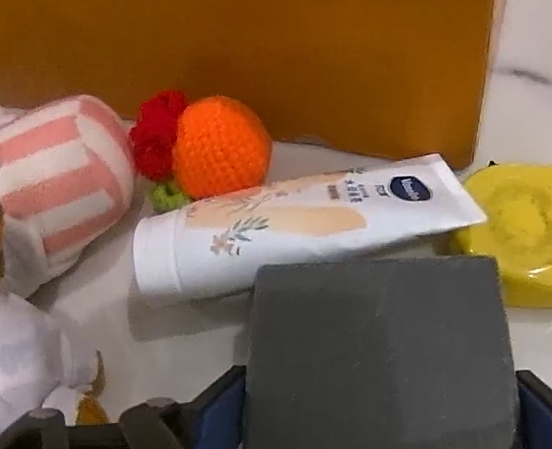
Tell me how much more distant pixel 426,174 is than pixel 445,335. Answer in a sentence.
The depth of pixel 426,174 minus the depth of pixel 445,335 comes out to 0.059 meters.
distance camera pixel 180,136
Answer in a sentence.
The distance from the camera to pixel 180,136 is 0.195 meters.
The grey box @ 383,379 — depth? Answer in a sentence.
From the lens, the grey box @ 383,379 is about 0.119 meters away.
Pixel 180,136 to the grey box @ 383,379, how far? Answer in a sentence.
Going straight from pixel 180,136 to the grey box @ 383,379 covers 0.117 meters.
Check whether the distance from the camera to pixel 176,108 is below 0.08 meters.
No.
